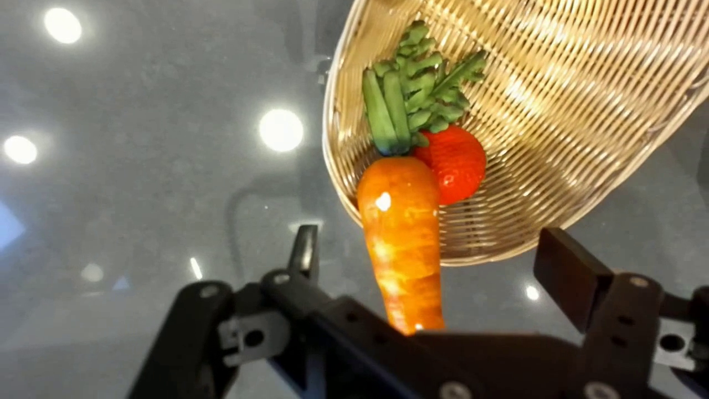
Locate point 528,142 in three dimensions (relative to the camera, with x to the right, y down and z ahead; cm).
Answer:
(10.6, -3.5, 25.0)

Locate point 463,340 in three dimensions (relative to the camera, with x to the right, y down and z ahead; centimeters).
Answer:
(2.5, 3.3, 9.5)

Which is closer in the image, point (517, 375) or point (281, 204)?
point (517, 375)

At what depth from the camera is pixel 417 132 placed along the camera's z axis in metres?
0.213

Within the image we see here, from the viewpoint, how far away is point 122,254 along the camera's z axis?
0.303m

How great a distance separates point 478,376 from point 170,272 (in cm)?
28.5

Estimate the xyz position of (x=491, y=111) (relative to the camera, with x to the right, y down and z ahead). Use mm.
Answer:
(81, -53, 243)

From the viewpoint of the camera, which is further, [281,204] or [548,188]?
[281,204]

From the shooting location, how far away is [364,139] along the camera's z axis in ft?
0.723

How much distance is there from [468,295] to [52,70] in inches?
12.57

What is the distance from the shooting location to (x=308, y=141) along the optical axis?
0.855 ft

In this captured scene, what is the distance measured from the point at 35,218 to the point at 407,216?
0.272 meters

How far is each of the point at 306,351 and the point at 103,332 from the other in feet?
1.063

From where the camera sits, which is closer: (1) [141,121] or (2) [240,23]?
(2) [240,23]

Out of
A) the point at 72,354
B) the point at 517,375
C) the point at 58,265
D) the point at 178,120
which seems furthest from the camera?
the point at 72,354

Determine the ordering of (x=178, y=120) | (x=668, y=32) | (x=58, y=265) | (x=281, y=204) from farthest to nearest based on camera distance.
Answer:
1. (x=58, y=265)
2. (x=281, y=204)
3. (x=178, y=120)
4. (x=668, y=32)

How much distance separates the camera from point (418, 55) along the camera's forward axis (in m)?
0.219

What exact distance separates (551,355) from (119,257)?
0.308m

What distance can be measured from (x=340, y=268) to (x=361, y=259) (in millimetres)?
18

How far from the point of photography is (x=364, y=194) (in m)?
0.199

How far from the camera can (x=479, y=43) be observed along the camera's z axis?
0.223m

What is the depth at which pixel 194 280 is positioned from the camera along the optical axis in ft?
1.029

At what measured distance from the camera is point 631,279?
118mm
